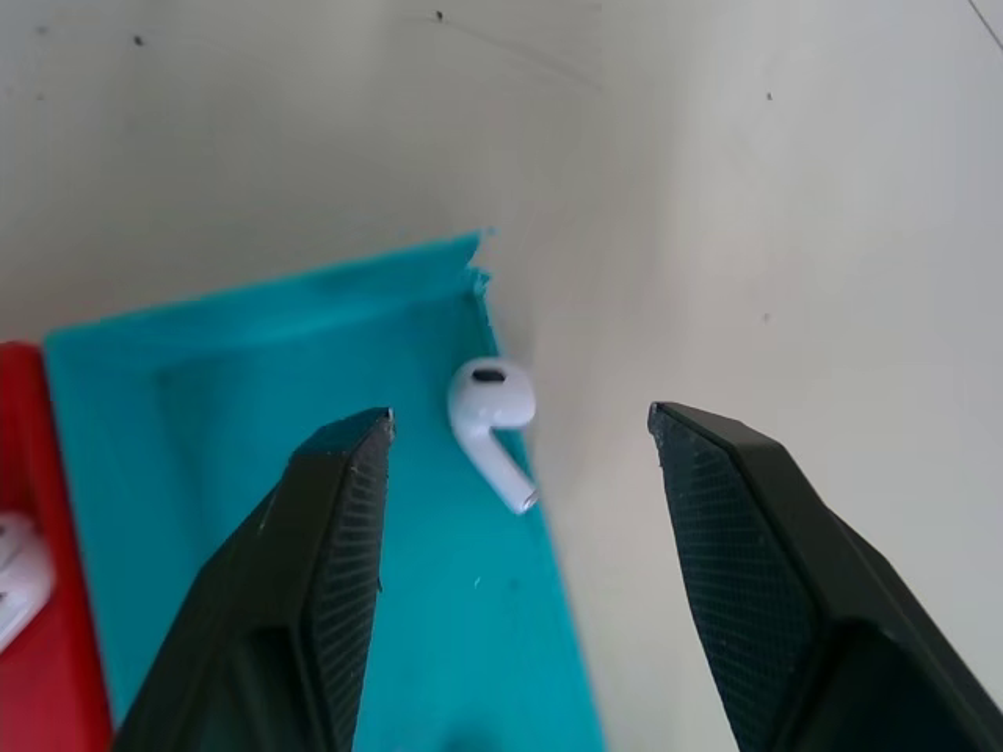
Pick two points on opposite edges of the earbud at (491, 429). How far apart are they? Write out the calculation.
Real size ≈ 2.7 cm
Opposite edges: (490, 357), (492, 487)
Size in the image = √((492 − 490)² + (487 − 357)²) = 130 px
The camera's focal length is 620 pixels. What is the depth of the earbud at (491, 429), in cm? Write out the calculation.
Depth = focal length × real size / size in the image = 620 × 2.7 / 130 = 12.9 cm
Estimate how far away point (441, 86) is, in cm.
15.2
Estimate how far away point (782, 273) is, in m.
0.156
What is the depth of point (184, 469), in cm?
13.6
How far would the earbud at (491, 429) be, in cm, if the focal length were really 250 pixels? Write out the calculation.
Depth = focal length × real size / size in the image = 250 × 2.7 / 130 = 5.2 cm
